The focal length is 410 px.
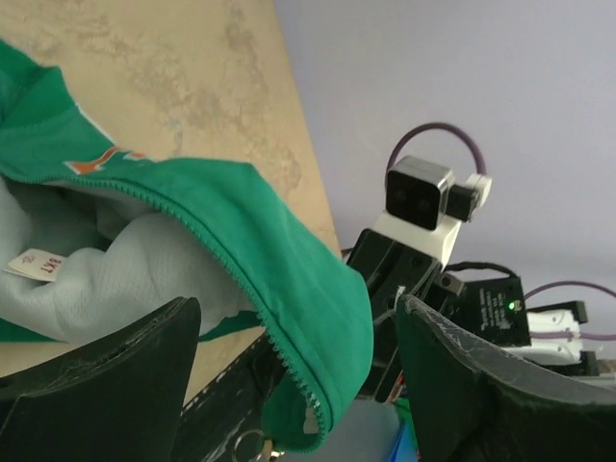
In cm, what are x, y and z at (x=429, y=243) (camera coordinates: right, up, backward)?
(8.3, -0.9, -27.9)

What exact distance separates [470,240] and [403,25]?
1.295 feet

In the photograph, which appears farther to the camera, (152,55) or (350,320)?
(152,55)

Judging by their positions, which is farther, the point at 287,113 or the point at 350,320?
the point at 287,113

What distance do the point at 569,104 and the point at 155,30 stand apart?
0.61 metres

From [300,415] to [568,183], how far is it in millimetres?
681

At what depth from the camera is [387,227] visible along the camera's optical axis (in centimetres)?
29.2

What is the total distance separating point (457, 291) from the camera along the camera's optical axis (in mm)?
265

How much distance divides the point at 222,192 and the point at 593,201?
0.72 metres

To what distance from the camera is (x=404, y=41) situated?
2.257ft

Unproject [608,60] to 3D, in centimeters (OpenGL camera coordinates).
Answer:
(45.4, 25.7, -60.8)

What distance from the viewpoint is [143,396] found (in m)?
0.10

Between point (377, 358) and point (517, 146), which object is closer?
point (377, 358)

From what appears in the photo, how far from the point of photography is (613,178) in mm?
661

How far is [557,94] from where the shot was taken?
641 mm

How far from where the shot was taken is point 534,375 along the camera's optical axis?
0.248 ft

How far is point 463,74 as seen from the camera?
67.3 centimetres

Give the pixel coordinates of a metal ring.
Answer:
(251,446)
